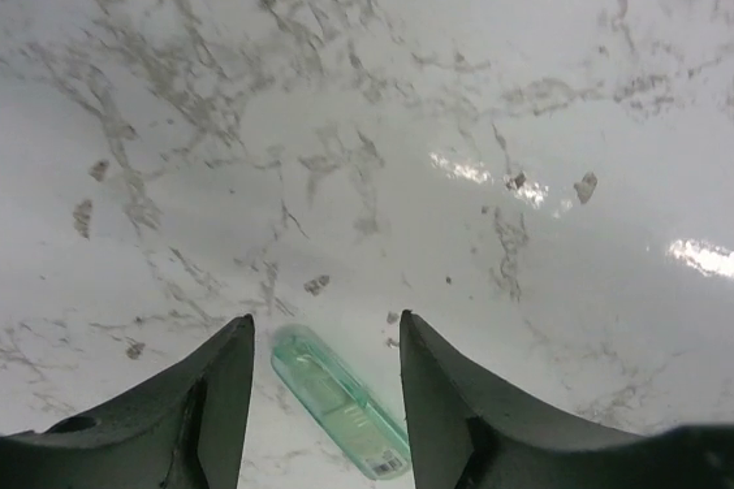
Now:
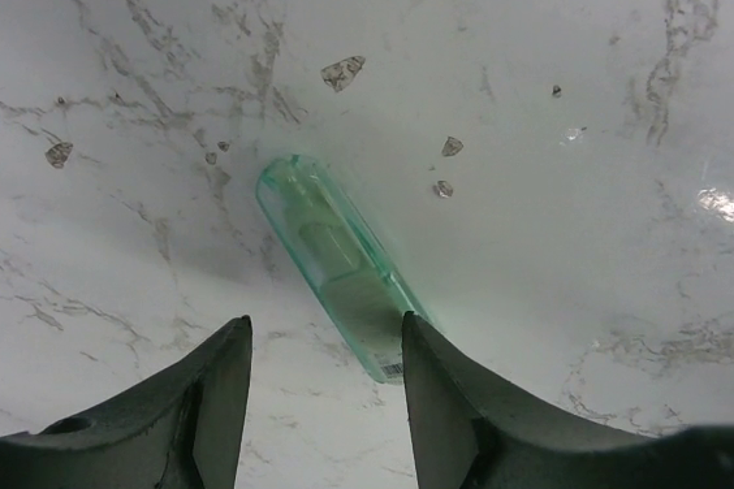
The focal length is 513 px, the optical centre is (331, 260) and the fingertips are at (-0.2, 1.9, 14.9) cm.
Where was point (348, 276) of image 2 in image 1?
[338, 408]
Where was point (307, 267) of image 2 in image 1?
[310, 405]
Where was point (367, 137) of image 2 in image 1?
[338, 318]
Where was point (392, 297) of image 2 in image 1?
[370, 417]
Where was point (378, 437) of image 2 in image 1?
out of view
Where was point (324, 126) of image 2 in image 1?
[309, 316]
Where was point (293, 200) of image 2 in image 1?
[296, 364]
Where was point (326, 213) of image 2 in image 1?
[319, 371]
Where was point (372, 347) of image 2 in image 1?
[363, 455]
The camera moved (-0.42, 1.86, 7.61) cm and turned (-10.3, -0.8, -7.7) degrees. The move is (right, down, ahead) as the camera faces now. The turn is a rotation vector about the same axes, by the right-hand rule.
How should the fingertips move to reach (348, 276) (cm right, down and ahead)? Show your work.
Match in image 1: (338, 408)
Lens distortion: small
Without the rotation = (338, 408) rotated by (10.3, 0.8, 7.7) degrees = (332, 312)
Disparity in y = 312 - 276 = 36 px
Pixels from centre = 312 - 260 = 52 px
Depth = (focal length * move down - pixels from centre * move ahead) / disparity = (513 * 1.86 - 52 * 7.61) / 36 = (954.18 - 395.72) / 36 = 558.46 / 36 = 15.5 cm
Right of the camera = (x - centre x) * depth / focal length = (348 - 331) * 15.5 / 513 = 0.5 cm
Down from the camera = (y - centre y) * depth / focal length = (276 - 260) * 15.5 / 513 = 0.5 cm
From the fingertips = (right, down, depth) - fingertips = (0.5, 0.5, 15.5) - (-0.2, 1.9, 14.9) = (0.7, -1.4, 0.6) cm
Would closing now pinch that exact spot? maybe
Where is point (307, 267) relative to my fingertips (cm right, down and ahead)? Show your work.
Match in image 1: (310, 405)
Lens distortion: small
Without the rotation = (310, 405) rotated by (10.3, 0.8, 7.7) degrees = (305, 306)
Disparity in y = 306 - 267 = 39 px
Pixels from centre = 306 - 260 = 46 px
Depth = (focal length * move down - pixels from centre * move ahead) / disparity = (513 * 1.86 - 46 * 7.61) / 39 = (954.18 - 350.06) / 39 = 604.12 / 39 = 15.5 cm
Right of the camera = (x - centre x) * depth / focal length = (307 - 331) * 15.5 / 513 = -0.7 cm
Down from the camera = (y - centre y) * depth / focal length = (267 - 260) * 15.5 / 513 = 0.2 cm
From the fingertips = (right, down, depth) - fingertips = (-0.7, 0.2, 15.5) - (-0.2, 1.9, 14.9) = (-0.5, -1.7, 0.6) cm
Would closing now pinch that exact spot? no
